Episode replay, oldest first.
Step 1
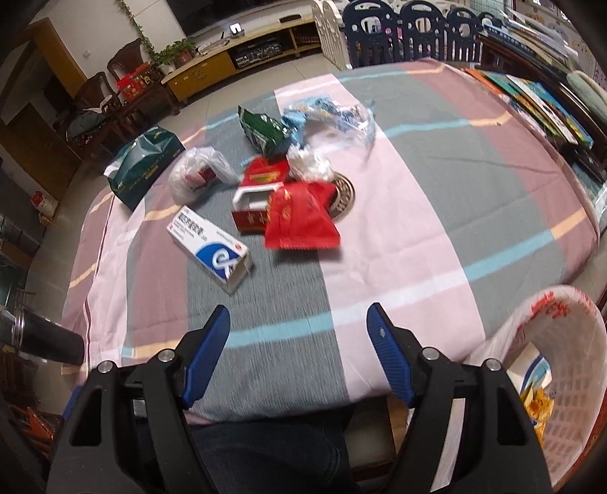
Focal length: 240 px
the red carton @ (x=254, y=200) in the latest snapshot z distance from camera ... 9.6 inches
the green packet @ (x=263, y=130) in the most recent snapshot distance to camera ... 10.2 inches
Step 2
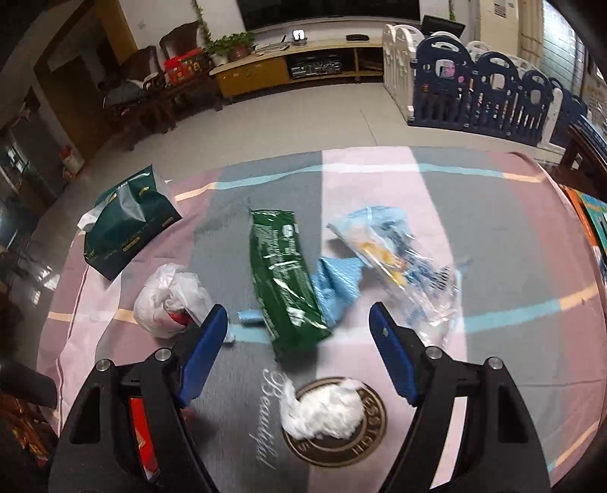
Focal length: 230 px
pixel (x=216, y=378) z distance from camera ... 6.8 inches
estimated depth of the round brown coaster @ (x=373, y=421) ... 5.2 inches
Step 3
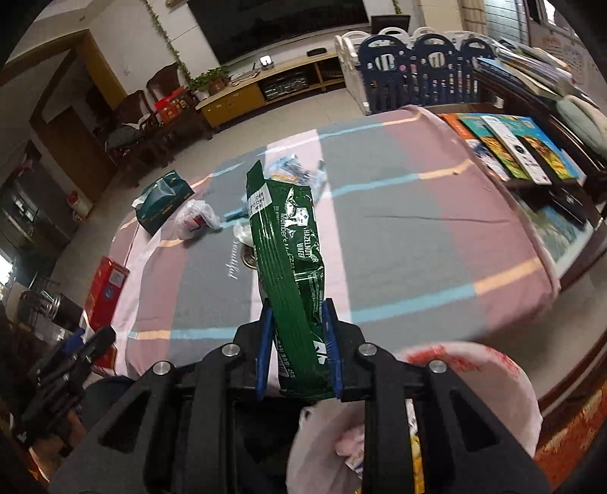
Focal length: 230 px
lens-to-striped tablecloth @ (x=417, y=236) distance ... 11.1 inches
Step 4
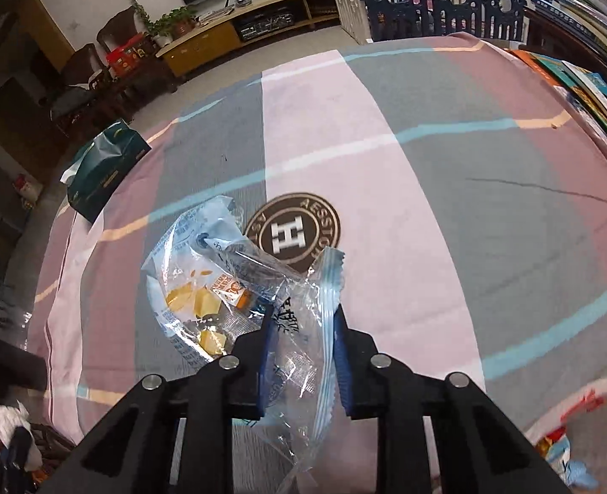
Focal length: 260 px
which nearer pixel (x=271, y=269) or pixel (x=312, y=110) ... pixel (x=271, y=269)
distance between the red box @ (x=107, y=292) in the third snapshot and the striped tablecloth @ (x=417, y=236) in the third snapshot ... 13.9 inches
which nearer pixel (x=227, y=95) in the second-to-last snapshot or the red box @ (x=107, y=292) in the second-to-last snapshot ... the red box @ (x=107, y=292) in the second-to-last snapshot
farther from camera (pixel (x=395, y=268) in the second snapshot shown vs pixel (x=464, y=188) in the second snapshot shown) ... pixel (x=464, y=188) in the second snapshot shown
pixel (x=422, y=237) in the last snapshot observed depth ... 6.8 inches
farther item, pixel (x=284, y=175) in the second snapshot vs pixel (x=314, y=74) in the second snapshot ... pixel (x=314, y=74) in the second snapshot
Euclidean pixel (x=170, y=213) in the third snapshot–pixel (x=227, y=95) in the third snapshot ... 75.9 inches
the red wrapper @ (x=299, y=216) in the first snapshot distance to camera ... 8.4 inches
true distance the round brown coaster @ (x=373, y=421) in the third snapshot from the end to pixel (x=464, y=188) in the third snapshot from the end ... 10.8 inches
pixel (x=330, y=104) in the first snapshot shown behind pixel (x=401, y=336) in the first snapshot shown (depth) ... 8.8 inches
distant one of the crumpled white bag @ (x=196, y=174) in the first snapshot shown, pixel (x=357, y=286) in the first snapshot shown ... the crumpled white bag @ (x=196, y=174) in the first snapshot shown
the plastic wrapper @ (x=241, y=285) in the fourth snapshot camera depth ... 5.2 inches
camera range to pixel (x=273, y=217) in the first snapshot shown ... 8.5 inches
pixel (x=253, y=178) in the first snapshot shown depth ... 10.0 inches
